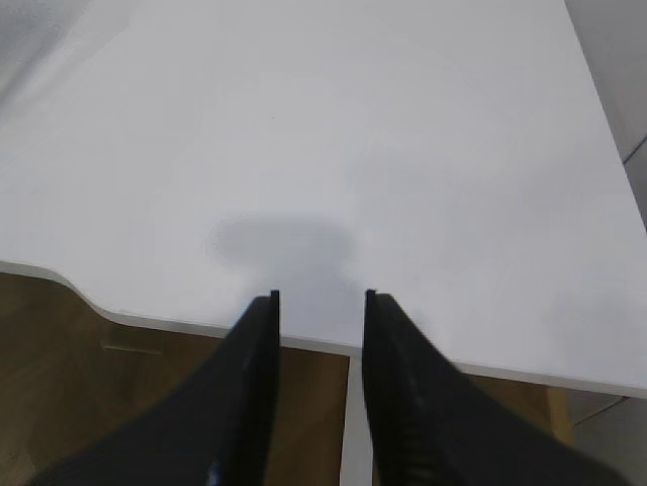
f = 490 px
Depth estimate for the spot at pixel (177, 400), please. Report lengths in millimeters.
Roughly 76 mm
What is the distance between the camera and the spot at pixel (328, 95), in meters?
Roughly 0.46 m
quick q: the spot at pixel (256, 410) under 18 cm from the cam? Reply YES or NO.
YES
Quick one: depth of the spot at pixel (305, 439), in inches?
Roughly 40 in
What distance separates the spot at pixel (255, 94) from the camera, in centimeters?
Roughly 45 cm
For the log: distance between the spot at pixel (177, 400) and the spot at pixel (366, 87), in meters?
Roughly 0.43 m
